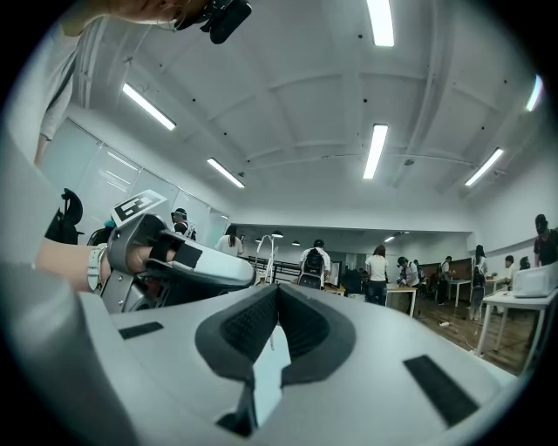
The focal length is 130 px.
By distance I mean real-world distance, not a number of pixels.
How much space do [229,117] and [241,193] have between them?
10.062ft

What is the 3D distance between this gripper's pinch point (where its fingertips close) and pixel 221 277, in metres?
0.05

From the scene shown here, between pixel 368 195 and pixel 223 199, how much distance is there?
4729 mm

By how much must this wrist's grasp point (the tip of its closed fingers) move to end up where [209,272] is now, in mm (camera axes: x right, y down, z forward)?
(-55, -6, 2)

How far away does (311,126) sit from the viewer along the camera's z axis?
7.881ft

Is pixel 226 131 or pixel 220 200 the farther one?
pixel 220 200

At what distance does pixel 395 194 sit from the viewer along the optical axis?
2794mm

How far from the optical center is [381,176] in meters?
2.86

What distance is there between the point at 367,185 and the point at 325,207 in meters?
1.37

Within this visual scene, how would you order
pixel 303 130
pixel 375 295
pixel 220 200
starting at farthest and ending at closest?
pixel 220 200
pixel 303 130
pixel 375 295

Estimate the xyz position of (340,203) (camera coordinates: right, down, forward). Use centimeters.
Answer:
(173.8, -48.4, 343.6)

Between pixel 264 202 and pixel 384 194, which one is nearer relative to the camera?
pixel 384 194

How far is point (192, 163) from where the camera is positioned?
3431mm

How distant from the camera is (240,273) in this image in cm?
12.2

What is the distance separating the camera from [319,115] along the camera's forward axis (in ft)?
6.94

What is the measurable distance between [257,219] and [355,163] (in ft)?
11.09

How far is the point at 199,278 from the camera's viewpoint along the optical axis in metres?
0.10

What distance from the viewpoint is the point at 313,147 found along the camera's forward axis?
9.549ft

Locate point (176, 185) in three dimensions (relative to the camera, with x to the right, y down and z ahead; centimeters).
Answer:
(-284.5, -100.6, 311.3)

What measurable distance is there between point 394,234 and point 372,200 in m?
3.31

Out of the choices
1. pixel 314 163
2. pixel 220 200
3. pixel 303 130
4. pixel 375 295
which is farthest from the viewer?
pixel 220 200

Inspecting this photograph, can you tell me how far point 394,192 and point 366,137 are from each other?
1.73 m

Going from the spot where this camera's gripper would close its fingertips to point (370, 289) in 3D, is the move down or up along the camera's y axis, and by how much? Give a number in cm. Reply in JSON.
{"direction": "down", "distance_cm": 117.6}

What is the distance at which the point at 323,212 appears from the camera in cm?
357.0

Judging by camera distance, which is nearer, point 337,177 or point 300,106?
point 300,106

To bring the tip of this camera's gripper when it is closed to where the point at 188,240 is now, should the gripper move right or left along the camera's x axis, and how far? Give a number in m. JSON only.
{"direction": "left", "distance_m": 0.083}

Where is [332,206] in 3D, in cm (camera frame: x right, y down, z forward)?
(152.9, -38.9, 350.5)
